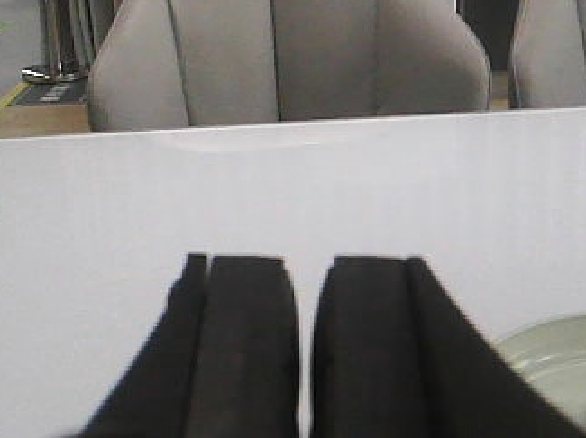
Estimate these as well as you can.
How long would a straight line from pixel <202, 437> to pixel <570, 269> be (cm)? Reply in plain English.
The segment joining pixel <202, 437> and pixel <570, 269> has a length of 52.3cm.
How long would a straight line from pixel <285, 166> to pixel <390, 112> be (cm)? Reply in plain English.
The segment joining pixel <285, 166> and pixel <390, 112> has a length of 37.1cm.
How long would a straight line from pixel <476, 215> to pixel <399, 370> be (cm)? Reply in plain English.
The segment joining pixel <476, 215> and pixel <399, 370> has a length of 57.4cm.
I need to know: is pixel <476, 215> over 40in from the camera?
no
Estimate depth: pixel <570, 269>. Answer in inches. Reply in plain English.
From the viewpoint of this photo, pixel <570, 269> is 22.5in away.
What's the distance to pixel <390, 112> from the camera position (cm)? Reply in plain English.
Pixel <390, 112> appears at a camera distance of 110.2cm.
